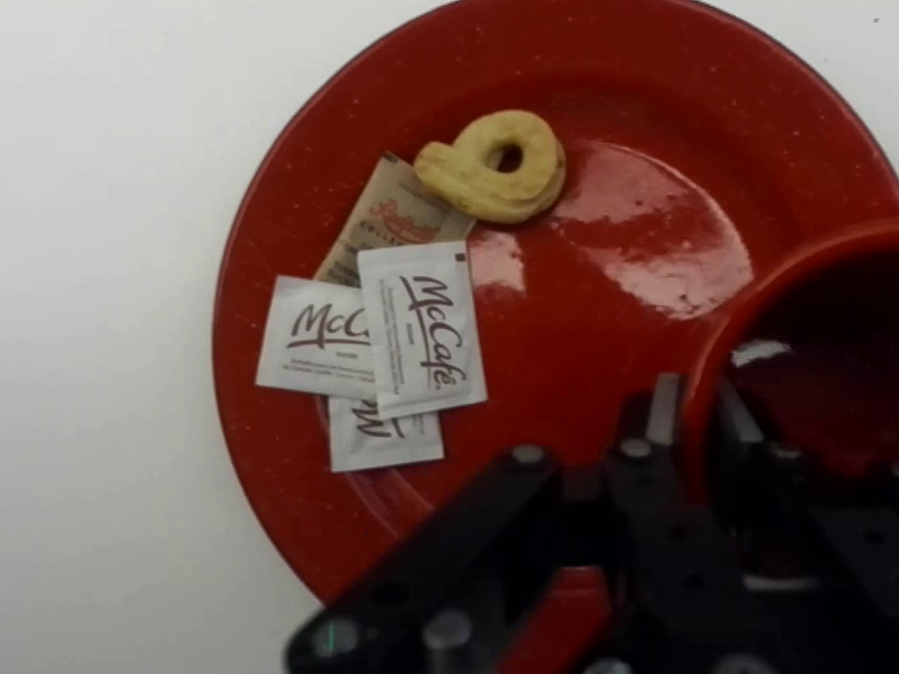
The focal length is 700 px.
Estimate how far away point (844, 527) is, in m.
0.10
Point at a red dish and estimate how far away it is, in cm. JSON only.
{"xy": [728, 164], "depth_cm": 26.4}
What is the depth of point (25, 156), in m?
0.29
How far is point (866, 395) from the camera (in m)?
0.21
